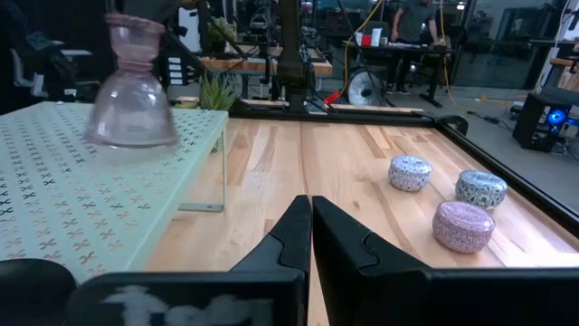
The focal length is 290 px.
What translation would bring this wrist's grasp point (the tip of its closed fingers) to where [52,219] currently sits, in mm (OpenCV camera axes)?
(-136, 13, 46)

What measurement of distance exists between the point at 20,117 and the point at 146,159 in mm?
182

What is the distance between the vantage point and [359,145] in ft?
2.05

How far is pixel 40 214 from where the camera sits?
0.16 meters

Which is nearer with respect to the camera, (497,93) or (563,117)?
(563,117)

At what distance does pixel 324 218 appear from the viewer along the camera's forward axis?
8.6cm

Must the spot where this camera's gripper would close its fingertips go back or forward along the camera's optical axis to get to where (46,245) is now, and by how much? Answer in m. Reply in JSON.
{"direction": "forward", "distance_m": 0.029}

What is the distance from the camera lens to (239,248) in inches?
13.20

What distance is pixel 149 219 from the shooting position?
0.521ft

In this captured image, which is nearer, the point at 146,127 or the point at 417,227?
the point at 146,127

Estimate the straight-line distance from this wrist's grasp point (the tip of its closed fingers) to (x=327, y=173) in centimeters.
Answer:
40.0

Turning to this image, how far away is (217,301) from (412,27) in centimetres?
491.6

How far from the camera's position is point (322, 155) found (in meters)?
0.57

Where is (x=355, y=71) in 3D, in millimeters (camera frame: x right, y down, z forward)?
(830, -1090, 3593)

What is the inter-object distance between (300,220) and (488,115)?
14.787 feet

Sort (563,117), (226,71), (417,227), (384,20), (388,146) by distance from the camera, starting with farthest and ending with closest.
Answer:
(384,20), (563,117), (226,71), (388,146), (417,227)

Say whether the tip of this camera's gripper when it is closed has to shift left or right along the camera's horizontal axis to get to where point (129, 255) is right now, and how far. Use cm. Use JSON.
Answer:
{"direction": "left", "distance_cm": 8.3}

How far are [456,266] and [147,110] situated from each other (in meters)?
0.35

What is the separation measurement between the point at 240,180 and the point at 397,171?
24.8cm

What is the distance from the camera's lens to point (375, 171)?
0.52 meters

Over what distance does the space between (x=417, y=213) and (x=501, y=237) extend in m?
0.10

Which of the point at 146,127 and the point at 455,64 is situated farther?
the point at 455,64

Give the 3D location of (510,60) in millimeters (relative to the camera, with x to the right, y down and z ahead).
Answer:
(3395, -1526, 4444)

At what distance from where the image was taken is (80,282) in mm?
120

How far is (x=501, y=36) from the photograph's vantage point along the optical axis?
4.35m

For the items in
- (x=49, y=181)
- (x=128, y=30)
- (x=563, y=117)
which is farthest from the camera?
(x=563, y=117)

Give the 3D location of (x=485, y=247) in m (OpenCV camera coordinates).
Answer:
(0.240, 0.106, 0.354)
